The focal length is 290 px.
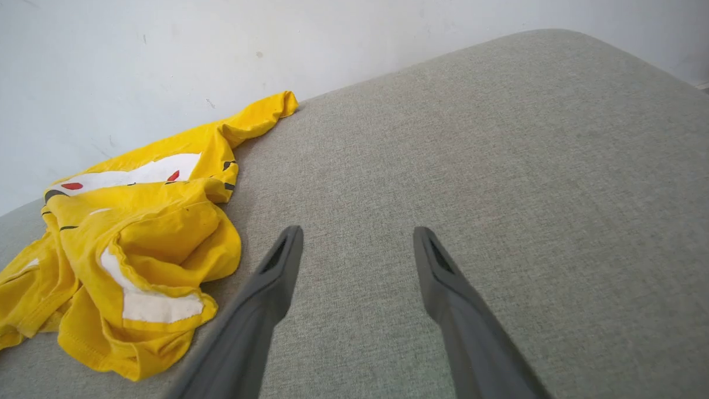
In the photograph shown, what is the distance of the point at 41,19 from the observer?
0.40 m

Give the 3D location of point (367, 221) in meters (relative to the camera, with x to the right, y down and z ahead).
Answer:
(0.009, 0.016, 0.209)

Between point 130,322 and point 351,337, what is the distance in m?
0.15

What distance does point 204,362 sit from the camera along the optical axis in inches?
2.35

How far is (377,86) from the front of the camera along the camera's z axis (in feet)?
1.20

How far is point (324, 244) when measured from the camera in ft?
0.67

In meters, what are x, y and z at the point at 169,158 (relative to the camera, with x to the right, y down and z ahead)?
(-0.215, -0.048, 0.334)

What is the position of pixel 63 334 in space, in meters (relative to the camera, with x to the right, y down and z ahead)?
(-0.197, 0.091, 0.189)

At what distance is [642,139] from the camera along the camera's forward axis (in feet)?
0.66

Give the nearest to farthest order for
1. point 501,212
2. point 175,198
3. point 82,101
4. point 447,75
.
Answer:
point 501,212 < point 175,198 < point 447,75 < point 82,101

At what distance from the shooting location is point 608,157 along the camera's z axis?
0.20 m

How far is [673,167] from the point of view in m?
0.18

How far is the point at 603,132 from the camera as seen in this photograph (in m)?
0.21

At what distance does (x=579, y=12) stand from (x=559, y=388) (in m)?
0.59

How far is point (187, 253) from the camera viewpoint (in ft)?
0.68

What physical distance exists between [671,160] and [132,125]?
73.5cm

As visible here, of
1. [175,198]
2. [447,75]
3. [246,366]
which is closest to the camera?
[246,366]

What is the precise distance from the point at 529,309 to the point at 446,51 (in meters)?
0.47

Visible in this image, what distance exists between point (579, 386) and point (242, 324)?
14.8 cm

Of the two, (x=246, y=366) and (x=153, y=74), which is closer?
(x=246, y=366)

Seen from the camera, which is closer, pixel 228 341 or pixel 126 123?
pixel 228 341

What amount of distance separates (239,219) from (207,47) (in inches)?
14.17

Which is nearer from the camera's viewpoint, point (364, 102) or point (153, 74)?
point (364, 102)
